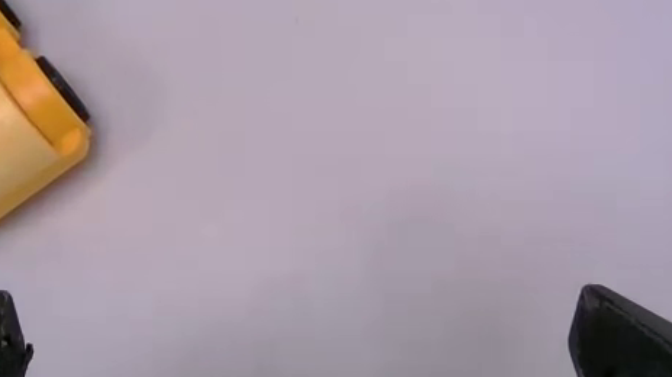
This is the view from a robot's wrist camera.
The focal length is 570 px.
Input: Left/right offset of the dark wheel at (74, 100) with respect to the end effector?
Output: 0.072m to the left
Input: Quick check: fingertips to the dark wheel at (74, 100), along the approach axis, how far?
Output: approx. 0.097m
